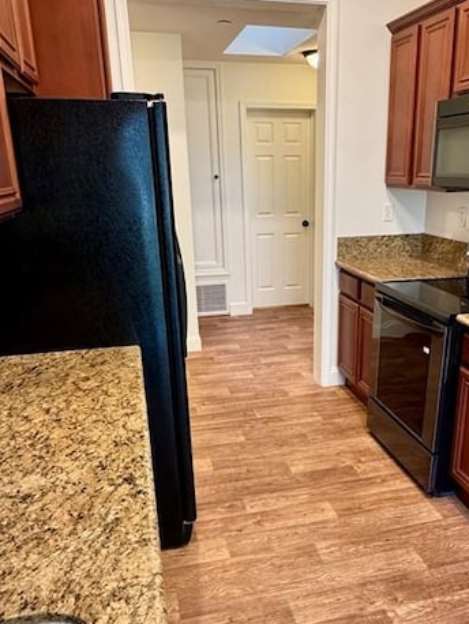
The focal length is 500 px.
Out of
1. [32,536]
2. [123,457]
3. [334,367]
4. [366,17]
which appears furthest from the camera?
[334,367]

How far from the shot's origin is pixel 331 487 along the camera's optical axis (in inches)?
99.4

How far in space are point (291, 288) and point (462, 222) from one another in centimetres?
268

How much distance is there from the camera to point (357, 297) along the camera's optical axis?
3085 mm

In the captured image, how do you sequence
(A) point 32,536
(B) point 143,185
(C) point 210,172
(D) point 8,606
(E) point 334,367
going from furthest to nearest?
(C) point 210,172
(E) point 334,367
(B) point 143,185
(A) point 32,536
(D) point 8,606

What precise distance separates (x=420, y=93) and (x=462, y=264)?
106cm

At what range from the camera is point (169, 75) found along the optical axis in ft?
12.9

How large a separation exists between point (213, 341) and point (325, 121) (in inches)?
90.1

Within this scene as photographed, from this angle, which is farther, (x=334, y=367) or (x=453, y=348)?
(x=334, y=367)

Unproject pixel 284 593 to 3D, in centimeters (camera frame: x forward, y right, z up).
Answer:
(195, 20, -108)

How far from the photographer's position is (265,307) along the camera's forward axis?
5.51 metres

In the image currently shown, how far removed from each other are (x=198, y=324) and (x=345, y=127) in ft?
8.12

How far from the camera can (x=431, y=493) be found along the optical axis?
2.41 m

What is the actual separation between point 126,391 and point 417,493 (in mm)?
1686

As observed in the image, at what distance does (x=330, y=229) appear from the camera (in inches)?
128

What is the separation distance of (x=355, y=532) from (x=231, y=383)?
66.1 inches

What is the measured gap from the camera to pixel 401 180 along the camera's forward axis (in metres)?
3.01

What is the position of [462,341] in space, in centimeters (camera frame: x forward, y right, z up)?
(209, 101, -13)

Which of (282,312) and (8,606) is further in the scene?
(282,312)

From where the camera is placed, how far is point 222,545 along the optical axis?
87.1 inches

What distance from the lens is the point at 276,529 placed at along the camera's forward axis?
2.28 m

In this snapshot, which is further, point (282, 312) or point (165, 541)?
point (282, 312)

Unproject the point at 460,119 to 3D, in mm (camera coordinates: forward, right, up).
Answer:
(2342, 1138, 972)
